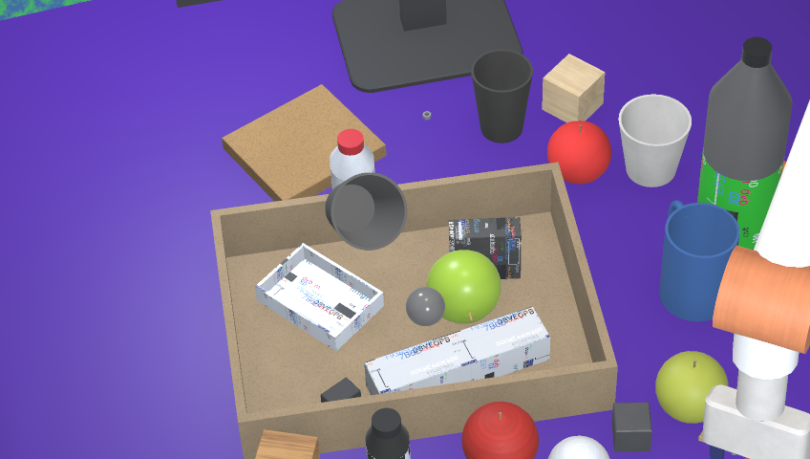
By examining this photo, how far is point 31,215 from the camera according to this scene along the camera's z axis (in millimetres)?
2414

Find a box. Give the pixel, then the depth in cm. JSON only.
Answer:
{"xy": [490, 241], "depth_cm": 227.2}

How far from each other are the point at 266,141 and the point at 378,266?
0.231 m

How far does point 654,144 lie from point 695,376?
1.062 feet

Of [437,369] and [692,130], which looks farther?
[692,130]

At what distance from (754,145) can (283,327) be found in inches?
21.87

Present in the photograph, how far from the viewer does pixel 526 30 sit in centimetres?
259.8

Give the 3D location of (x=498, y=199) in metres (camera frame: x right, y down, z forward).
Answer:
(0.107, -0.035, 2.357)

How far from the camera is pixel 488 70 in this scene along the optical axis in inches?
96.40

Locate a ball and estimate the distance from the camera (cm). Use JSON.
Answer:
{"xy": [425, 306], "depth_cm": 220.0}

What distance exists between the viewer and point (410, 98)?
252.3cm

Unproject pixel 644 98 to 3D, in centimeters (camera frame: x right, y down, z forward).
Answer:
(28.0, -15.4, 239.6)

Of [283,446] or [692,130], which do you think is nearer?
[283,446]

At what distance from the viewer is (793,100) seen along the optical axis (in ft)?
8.200

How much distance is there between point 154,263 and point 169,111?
0.247 metres

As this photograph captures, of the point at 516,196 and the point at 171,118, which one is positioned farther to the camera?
the point at 171,118

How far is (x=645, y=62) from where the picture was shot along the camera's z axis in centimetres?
255.2

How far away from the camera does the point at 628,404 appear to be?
7.071 ft

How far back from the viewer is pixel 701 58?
2.553 m
